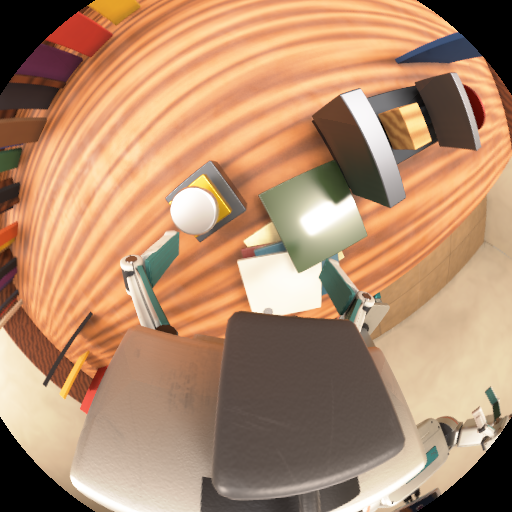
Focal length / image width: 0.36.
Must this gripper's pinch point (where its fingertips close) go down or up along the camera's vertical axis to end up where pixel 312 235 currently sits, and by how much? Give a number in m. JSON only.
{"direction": "up", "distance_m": 0.029}

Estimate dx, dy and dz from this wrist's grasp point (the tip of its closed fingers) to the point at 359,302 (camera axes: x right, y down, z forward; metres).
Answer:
(0.077, 0.034, -0.059)

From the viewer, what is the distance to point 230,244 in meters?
0.295

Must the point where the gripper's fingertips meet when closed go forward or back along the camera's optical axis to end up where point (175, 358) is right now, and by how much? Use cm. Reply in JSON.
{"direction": "back", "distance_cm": 13.2}

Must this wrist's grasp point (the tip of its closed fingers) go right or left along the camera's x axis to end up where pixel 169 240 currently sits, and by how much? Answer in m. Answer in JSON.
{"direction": "left", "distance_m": 0.069}

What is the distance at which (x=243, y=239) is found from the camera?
0.955 ft

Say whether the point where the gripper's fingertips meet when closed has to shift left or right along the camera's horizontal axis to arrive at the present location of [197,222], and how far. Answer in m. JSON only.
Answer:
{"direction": "left", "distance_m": 0.058}

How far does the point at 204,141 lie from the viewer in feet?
0.719

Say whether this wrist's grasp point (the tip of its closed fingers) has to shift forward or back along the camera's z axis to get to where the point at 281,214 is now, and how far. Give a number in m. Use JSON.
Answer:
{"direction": "forward", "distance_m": 0.075}

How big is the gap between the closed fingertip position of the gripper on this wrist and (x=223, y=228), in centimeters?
12.7

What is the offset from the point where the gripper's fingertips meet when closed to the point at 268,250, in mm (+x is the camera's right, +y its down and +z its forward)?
(21, -8, 102)

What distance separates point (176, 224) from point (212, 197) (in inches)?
1.95

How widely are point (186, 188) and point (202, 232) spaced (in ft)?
0.163

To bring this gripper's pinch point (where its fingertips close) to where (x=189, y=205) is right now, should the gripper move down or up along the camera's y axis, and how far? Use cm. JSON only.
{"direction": "up", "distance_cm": 5.1}

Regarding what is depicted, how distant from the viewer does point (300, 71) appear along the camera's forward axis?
0.544ft

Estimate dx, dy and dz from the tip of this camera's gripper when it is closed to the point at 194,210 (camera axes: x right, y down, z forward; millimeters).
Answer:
(-60, -46, 2)

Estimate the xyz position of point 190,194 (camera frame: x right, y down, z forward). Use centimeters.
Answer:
(-6.6, -6.2, 16.7)

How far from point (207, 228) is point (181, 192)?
0.047m

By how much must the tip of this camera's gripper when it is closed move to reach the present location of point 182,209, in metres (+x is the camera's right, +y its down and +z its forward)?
(-0.073, -0.048, 0.001)

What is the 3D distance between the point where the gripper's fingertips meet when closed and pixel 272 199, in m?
0.108
